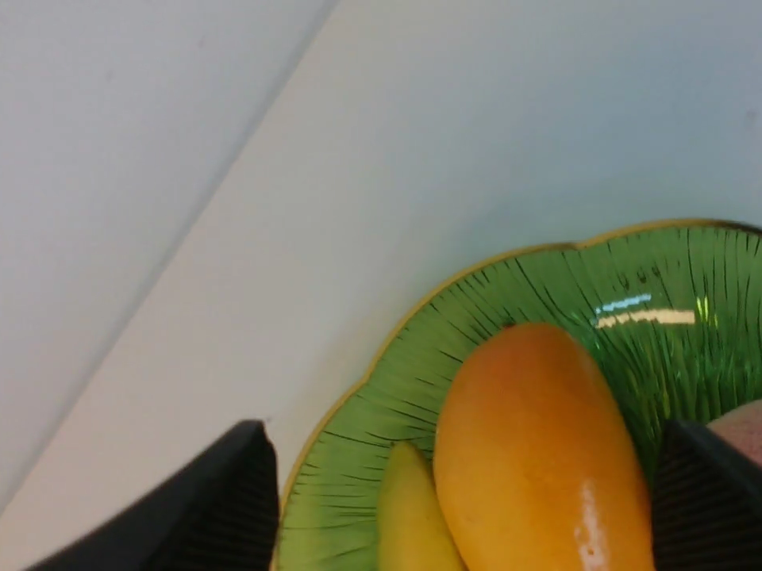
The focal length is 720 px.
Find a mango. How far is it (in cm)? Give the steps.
Location: (535, 453)
Endpoints: (434, 457), (632, 444)
Size in the image = √((632 - 434)² + (457 - 444)²) = 198 px
Actual size ≈ 6.1 cm
Distance = focal length · actual size / size in the image = 720 · 6.1 / 198 = 22.2 cm
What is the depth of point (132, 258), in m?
0.321
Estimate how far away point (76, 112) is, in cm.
26.5
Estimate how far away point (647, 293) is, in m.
0.250
